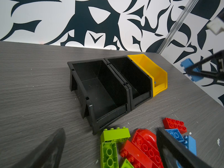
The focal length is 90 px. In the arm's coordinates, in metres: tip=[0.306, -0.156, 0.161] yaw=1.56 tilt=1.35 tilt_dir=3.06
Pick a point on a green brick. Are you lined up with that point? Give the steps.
Green brick: pixel (115, 134)
Spot straight below the gripper: (87, 167)
Error right in the image ≈ 0.048 m
Error up in the image ≈ 0.050 m
Image right, in the arm's axes = (cos(yaw), sin(yaw)) = (cos(1.56), sin(1.56)) = (0.011, 1.000)
Image up, in the arm's axes = (-sin(yaw), cos(yaw)) = (-1.000, 0.011)
Move = error right × image right + error up × image up = 0.048 × (0.011, 1.000) + 0.050 × (-1.000, 0.011) = (-0.049, 0.049) m
Goal = tip + move = (0.306, -0.156) + (-0.049, 0.049) = (0.257, -0.107) m
Length of the move = √((-0.049)² + 0.049²) = 0.069 m
Lined up (within 0.02 m)? 0.069 ≥ 0.02, so no
